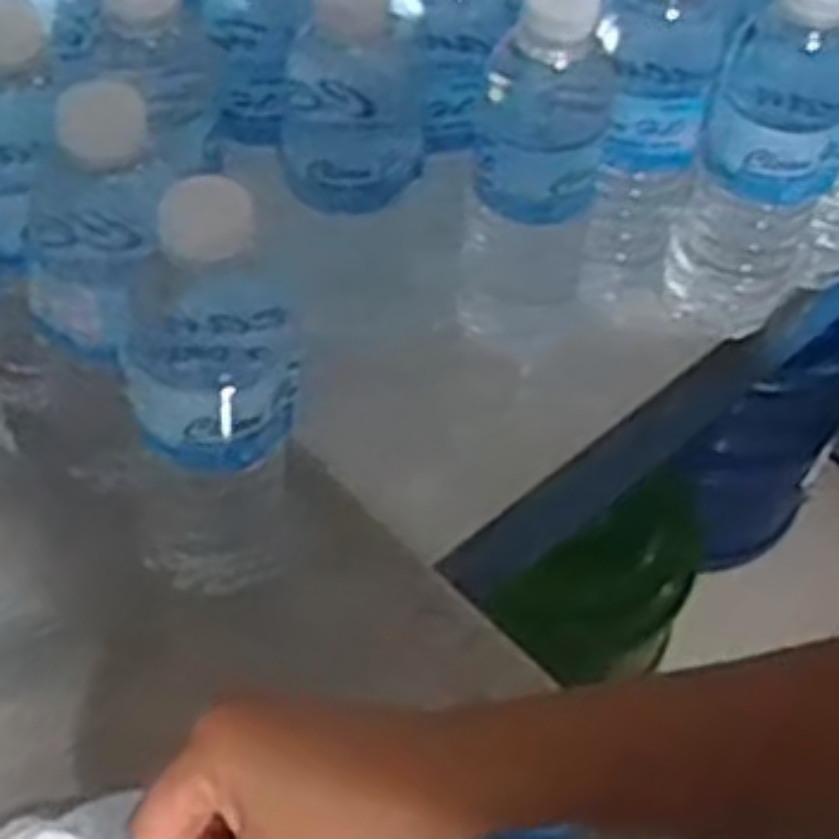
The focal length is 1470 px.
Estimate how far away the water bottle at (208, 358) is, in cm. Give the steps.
Endpoints: (208, 175), (208, 593)
Actual span: about 15.8 cm
Apparent span = 593 - 175 = 418 px
Distance = focal length * actual span / apparent span = 1470 * 15.8 / 418 = 55.6 cm
